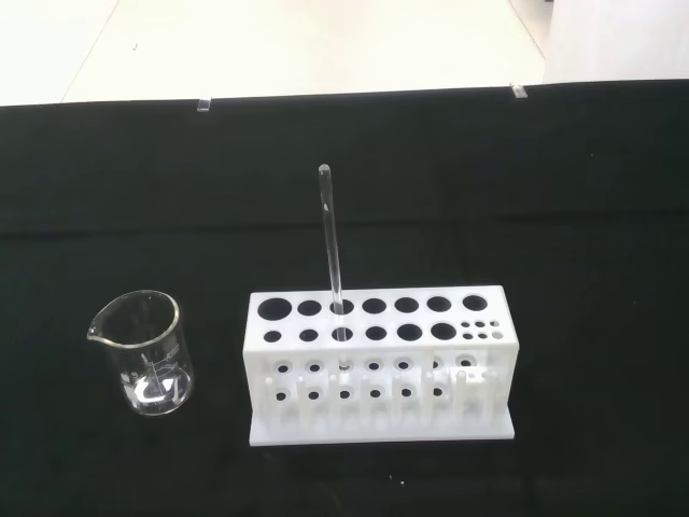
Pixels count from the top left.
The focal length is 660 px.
Prompt: Tell me the distance between the camera and the rod @ (332, 241). Answer in metres. Round it. Tell me briefly.
Response: About 0.51 m from the camera.

Prompt: whats closer to the camera the rack @ (377, 415) or point (163, 19)
Answer in a sentence.
Response: The rack @ (377, 415) is nearer.

Prompt: How far off is point (64, 72) from whoever took this picture (metres)? Round it. Tell me briefly.
Response: 2.65 m, roughly.

Prompt: Kindly provide the distance between the rod @ (332, 241) and the rack @ (377, 415). Answer in metres. Round it. Tell me briefly.
Response: approx 0.18 m

Prompt: Tell me the distance between the camera and point (476, 456). Answer in metres. Round it. Answer in a sentence.
Response: It's about 0.56 m away.

Prompt: Does point (410, 301) lie farther from the camera than point (415, 131)?
Response: no

Prompt: Camera distance of point (374, 124) (metres)? Round it. Answer in a sentence.
Response: The depth is 0.99 m.

Prompt: Are the camera and point (460, 387) separated by more than 0.36 m?
Response: yes

